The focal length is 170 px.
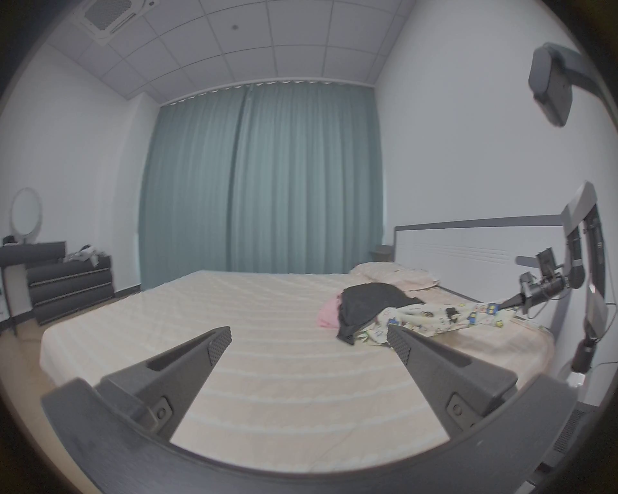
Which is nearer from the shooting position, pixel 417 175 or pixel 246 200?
pixel 417 175

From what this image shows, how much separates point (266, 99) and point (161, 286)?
238.7 cm

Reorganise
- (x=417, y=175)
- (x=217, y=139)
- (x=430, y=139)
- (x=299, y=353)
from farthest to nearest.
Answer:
(x=217, y=139) > (x=417, y=175) > (x=430, y=139) > (x=299, y=353)

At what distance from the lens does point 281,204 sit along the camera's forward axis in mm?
1772

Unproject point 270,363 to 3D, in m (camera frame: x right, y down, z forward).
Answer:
(-0.104, 0.324, 0.400)

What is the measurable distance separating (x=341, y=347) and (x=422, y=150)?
150.3 cm

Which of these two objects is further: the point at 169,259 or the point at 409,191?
the point at 169,259

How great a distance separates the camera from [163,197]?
5.554 ft

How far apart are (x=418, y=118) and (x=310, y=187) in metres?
1.258

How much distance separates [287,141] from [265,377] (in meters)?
2.089

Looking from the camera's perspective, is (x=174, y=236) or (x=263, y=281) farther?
(x=174, y=236)

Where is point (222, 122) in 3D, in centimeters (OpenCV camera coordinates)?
(-109.0, -159.7, 168.9)

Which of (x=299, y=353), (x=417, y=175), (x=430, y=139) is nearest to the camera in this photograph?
(x=299, y=353)

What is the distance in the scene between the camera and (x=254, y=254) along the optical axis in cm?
178.4

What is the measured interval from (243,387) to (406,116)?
83.16 inches

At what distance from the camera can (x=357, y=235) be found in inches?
74.25

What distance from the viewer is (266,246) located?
5.860ft

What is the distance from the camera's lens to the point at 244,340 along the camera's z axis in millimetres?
496

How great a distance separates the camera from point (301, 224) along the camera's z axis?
1790 mm

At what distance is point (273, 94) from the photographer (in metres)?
1.699

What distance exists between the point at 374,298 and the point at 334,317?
20.7 centimetres

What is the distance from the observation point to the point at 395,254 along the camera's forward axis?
153.9cm

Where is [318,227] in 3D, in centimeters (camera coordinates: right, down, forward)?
(11.4, -20.5, 179.9)
